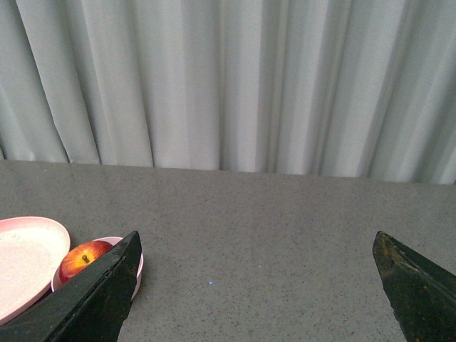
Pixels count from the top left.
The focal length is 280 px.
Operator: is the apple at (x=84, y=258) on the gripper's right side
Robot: no
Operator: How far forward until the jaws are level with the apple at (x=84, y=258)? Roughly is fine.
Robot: roughly 19 centimetres
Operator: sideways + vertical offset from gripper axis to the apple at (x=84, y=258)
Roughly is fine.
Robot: left 20 centimetres / down 21 centimetres
